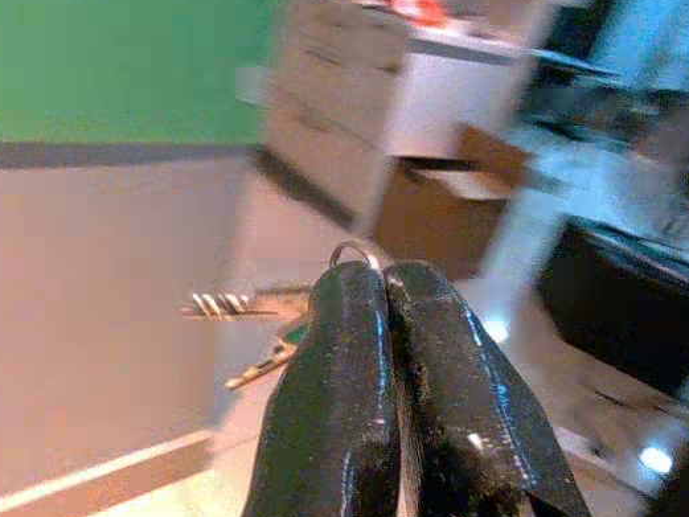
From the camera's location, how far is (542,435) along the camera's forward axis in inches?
2.39

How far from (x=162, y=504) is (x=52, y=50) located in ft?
2.219

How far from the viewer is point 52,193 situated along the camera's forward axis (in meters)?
0.516

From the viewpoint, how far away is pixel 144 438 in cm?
79.5

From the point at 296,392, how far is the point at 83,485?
2.733ft

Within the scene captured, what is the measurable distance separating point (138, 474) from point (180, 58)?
2.001 feet

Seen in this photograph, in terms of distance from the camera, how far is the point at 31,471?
0.700 meters

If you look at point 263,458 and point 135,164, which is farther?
point 135,164

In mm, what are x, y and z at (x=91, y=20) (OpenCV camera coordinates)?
(-218, -205, 455)

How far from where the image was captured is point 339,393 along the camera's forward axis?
2.39 inches

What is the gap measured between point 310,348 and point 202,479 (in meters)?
0.907

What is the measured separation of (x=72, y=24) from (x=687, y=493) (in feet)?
3.660

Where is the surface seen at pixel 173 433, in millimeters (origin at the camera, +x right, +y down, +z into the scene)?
(-263, 270, 825)

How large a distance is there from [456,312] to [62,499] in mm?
847

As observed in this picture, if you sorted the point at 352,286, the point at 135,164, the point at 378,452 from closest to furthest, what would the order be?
the point at 378,452 → the point at 352,286 → the point at 135,164

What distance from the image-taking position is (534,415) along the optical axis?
0.062 meters

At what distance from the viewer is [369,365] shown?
6.4cm

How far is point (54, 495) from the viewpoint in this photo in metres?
0.728

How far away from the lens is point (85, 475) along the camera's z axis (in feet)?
2.461

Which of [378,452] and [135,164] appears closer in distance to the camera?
[378,452]

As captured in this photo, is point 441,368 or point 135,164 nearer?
point 441,368

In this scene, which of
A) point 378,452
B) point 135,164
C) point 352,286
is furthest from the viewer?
point 135,164

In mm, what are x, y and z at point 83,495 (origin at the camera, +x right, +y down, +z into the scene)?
(-371, 337, 759)
